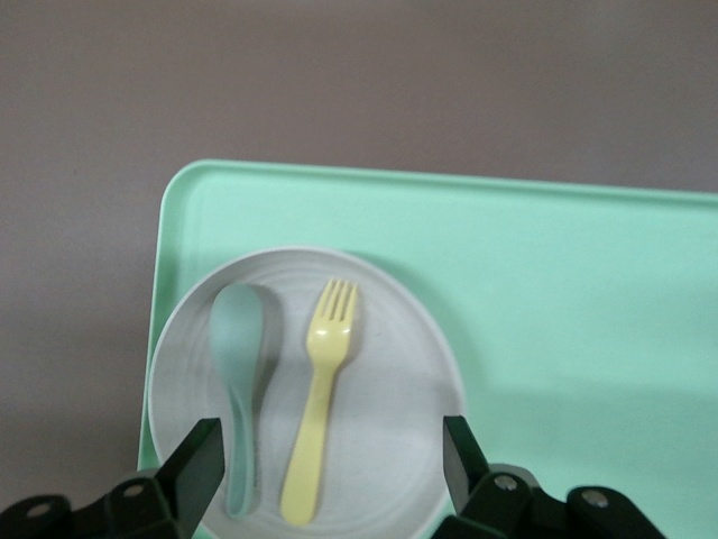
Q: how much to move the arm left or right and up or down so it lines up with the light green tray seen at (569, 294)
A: Right by 131 millimetres; up by 36 millimetres.
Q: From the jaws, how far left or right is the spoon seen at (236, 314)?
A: Left by 63 millimetres.
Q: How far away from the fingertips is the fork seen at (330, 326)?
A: 100 millimetres.
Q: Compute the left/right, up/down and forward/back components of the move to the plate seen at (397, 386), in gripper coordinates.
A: Right by 34 millimetres; down by 22 millimetres; forward by 99 millimetres.
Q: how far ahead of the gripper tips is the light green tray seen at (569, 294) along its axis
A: 89 millimetres.
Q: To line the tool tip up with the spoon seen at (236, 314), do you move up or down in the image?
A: Up.
